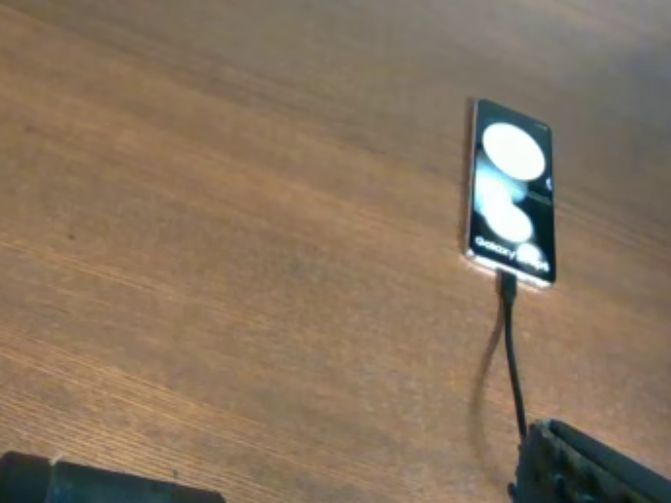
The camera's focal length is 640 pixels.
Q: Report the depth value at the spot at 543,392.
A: ~443 mm.
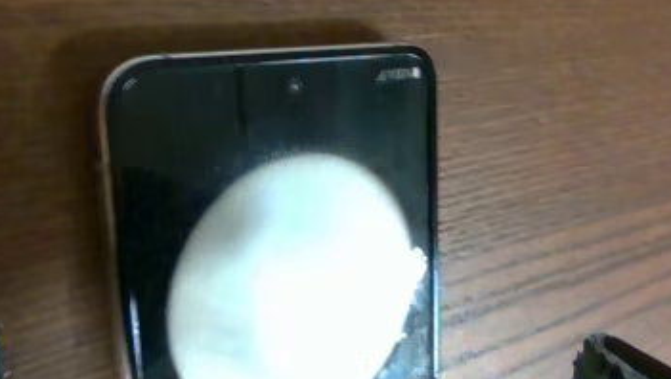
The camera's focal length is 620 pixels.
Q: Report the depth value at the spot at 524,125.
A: ~169 mm.
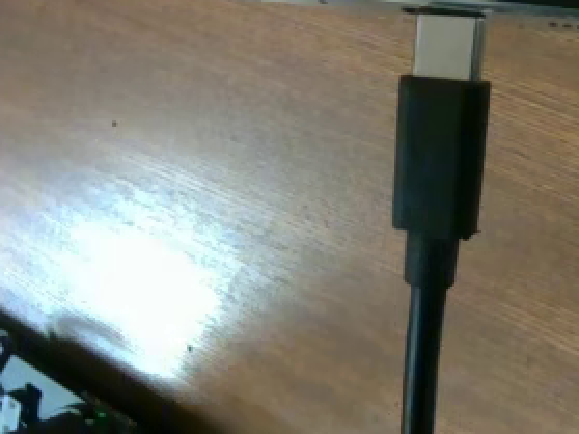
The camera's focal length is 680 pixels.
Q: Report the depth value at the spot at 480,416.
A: ~326 mm.
